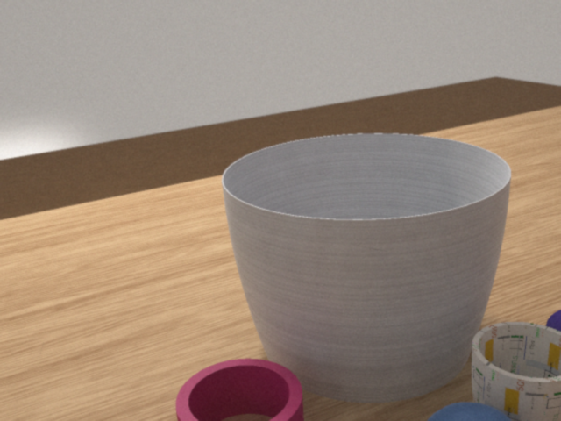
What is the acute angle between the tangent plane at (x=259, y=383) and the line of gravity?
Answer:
0°
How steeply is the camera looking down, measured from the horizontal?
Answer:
21°
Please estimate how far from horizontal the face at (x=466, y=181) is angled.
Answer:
86°
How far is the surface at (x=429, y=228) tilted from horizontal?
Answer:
89°
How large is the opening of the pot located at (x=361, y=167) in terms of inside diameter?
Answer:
9.7 inches
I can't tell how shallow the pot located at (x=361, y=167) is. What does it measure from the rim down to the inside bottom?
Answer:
6.6 inches
